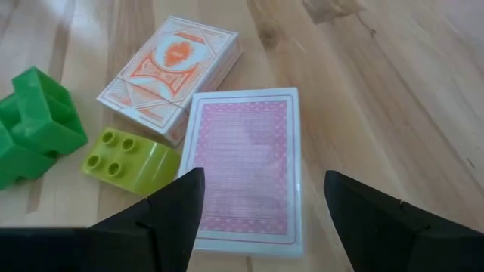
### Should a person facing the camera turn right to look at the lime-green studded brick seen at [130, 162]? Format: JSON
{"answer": "yes"}

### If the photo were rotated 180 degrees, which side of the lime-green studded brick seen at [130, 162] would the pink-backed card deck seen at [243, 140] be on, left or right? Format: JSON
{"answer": "left"}

